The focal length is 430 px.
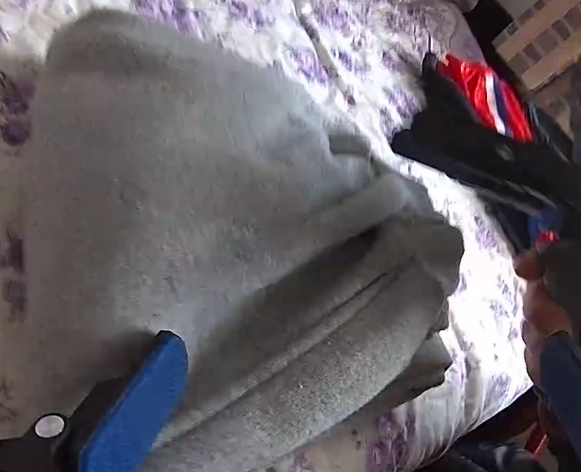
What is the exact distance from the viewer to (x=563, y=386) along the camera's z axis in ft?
0.28

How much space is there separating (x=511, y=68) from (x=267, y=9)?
0.64 m

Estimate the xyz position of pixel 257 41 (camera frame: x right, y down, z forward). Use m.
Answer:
(-0.036, -0.179, 0.372)

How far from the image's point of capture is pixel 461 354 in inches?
11.95

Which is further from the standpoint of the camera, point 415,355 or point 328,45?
point 328,45

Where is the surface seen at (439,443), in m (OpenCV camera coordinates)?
(0.097, 0.146, 0.261)

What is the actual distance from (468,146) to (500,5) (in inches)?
42.18

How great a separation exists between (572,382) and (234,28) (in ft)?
1.24

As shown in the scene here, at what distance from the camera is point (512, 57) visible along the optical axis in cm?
79.0

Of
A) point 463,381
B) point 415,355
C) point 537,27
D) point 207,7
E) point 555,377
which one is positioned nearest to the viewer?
point 555,377

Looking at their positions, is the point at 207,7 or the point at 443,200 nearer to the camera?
the point at 207,7

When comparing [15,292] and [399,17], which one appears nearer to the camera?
[15,292]

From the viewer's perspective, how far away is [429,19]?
83.0cm

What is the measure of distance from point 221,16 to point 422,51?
1.528 feet

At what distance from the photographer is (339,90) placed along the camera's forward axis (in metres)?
0.42

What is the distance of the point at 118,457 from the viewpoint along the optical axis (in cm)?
7.7

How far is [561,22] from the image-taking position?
27.23 inches

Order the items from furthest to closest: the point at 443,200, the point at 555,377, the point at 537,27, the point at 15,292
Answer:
the point at 537,27
the point at 443,200
the point at 15,292
the point at 555,377

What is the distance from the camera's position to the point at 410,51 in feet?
2.16

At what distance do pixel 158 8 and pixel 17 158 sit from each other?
20.4 cm

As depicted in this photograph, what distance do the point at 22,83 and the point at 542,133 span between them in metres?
0.74

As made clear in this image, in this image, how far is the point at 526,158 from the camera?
0.14 meters

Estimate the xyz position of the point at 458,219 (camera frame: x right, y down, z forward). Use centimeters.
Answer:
(17.4, -1.7, 42.6)
